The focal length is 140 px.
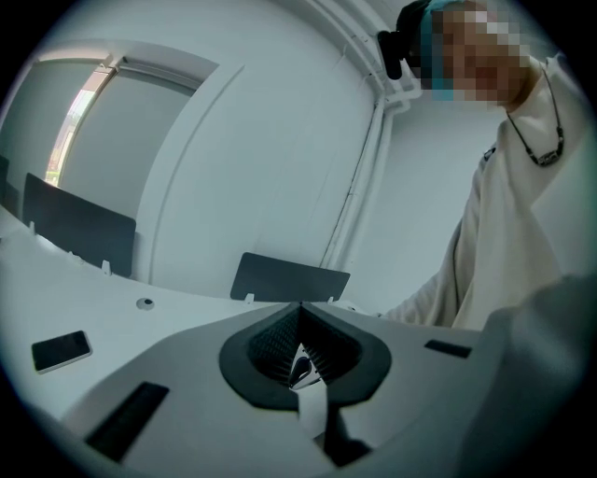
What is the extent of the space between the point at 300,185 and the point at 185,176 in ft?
1.892

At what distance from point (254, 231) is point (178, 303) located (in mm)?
466

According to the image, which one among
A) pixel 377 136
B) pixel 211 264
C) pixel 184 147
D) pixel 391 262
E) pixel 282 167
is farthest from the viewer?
pixel 377 136

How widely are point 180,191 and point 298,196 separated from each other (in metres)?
0.581

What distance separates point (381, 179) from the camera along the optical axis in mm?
1048

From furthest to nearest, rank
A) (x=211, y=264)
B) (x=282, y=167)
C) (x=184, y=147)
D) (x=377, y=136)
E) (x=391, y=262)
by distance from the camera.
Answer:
(x=377, y=136) > (x=391, y=262) > (x=282, y=167) > (x=211, y=264) > (x=184, y=147)

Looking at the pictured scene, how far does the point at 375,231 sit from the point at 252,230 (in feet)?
2.883

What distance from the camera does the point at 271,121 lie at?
605 millimetres

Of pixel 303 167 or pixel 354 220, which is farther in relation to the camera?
pixel 354 220

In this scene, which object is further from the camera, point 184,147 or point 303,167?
point 303,167

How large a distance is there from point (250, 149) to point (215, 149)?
0.160 metres

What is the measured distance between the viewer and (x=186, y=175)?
474 millimetres

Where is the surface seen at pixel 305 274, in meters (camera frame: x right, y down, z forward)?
(0.039, 0.214, 0.760)

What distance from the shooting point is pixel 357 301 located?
952 mm

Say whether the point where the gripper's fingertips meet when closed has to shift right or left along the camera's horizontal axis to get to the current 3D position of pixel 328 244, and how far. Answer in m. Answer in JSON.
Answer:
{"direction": "right", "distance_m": 0.209}

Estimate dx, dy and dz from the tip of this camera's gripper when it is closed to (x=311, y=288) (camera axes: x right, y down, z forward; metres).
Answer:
(0.068, 0.261, 0.697)

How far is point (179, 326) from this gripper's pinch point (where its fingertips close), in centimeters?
50.9

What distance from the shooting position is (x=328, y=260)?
953mm

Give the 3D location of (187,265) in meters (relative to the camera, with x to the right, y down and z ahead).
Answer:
(-0.516, 0.138, 0.555)

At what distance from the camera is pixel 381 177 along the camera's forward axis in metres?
1.048

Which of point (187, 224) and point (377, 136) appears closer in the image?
point (187, 224)

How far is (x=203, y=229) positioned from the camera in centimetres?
56.6

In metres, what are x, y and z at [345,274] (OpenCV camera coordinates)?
(0.331, 0.266, 0.942)

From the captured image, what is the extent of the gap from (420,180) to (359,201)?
0.507 m

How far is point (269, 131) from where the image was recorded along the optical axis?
614 millimetres

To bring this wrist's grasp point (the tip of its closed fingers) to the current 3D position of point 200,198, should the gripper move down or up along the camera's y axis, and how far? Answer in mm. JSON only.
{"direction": "up", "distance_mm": 218}

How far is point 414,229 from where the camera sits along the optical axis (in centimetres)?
79.4
